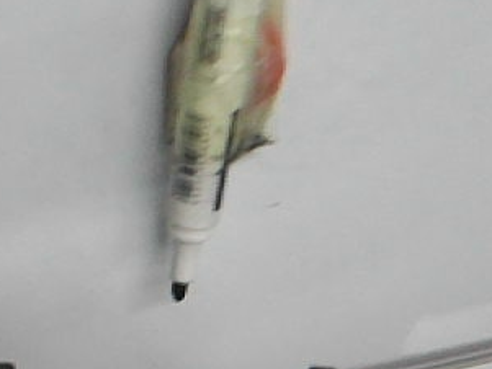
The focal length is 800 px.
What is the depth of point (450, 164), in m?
0.23
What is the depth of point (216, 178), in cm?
20.1
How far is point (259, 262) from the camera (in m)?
0.24
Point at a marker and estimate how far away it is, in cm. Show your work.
Pixel: (214, 75)
Edge pixels: (182, 57), (256, 71)
Apparent span = sqrt((256 - 182)^2 + (71 - 57)^2) = 75 px
Real span ≈ 1.8 cm
Distance = focal length * real span / apparent span = 800 * 1.8 / 75 = 19.2 cm
